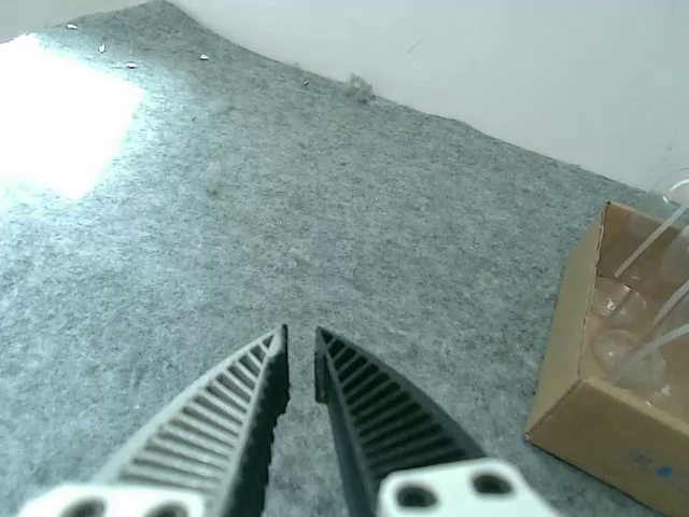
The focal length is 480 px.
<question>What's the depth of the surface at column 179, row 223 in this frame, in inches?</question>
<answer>It's 10.6in away.</answer>
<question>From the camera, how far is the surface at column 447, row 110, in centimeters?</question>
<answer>49.2cm from the camera.</answer>
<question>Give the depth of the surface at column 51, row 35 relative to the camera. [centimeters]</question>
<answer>Maybe 39.7cm.</answer>
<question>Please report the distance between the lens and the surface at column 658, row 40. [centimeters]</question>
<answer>Around 38.6cm.</answer>
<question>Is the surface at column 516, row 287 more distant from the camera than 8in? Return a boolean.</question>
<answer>true</answer>
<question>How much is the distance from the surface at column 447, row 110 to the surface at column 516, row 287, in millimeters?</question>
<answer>Looks like 262mm.</answer>
